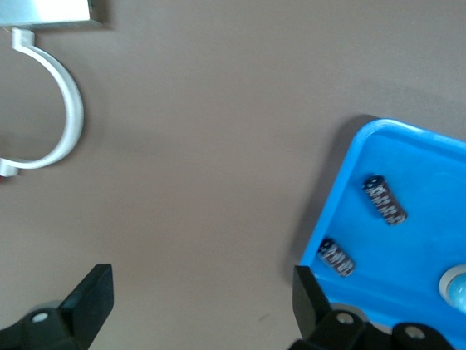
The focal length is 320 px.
alignment move for the tray at x=433, y=171? In mm, please. A rough figure will do. Right: 281 mm, then up: 28 mm
What would it take, sideways and vertically, for the arm to point at the white curved strip at x=23, y=40? In mm, please. A rough figure will do. Left: 237 mm, then up: 192 mm
What is the up/down distance the TCP must travel in the tool frame to align with the electrolytic capacitor at x=375, y=187? In mm, please. A rough figure will do. Up: 11 mm
How should I move, left or right, to get my gripper in line with the electrolytic capacitor at x=375, y=187? Right
From the tips of the fingers, how far forward along the approach axis is the white curved strip at x=23, y=40? In mm, please. A rough figure will do. 249 mm
